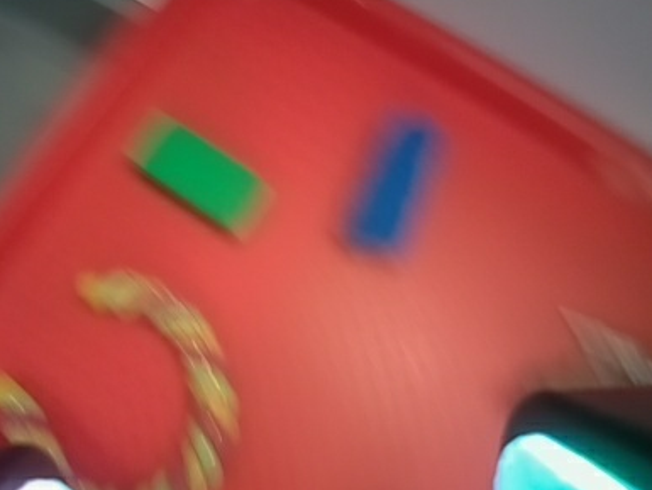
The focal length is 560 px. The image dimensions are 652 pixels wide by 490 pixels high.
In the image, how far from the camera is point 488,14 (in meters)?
0.284

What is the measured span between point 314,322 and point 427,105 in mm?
126

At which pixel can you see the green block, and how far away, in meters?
(198, 173), 0.262 meters

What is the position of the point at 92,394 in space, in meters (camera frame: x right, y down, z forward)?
(-0.105, 0.067, 0.244)

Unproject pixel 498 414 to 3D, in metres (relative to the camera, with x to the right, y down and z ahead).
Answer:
(0.080, 0.079, 0.260)

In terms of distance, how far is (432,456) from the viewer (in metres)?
0.253

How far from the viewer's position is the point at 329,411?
253 mm

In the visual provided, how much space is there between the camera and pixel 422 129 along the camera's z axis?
11.22 inches

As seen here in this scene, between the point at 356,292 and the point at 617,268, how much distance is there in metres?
0.133

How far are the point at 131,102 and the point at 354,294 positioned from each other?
0.148 m

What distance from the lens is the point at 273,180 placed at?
27.5cm

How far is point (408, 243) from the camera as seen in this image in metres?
0.274

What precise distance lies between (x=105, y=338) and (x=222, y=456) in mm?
76

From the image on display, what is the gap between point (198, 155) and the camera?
26.3 cm

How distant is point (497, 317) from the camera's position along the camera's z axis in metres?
0.270
